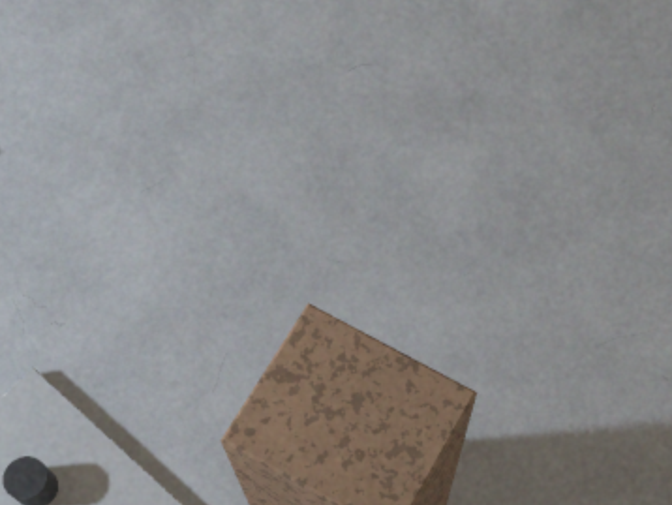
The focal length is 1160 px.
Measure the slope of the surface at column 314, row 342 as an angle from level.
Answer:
~0 deg
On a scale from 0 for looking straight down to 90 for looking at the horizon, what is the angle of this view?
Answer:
~25 deg
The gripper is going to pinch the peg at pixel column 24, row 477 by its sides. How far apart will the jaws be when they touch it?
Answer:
~1.5 cm
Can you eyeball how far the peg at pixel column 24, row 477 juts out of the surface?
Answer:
~1.6 cm
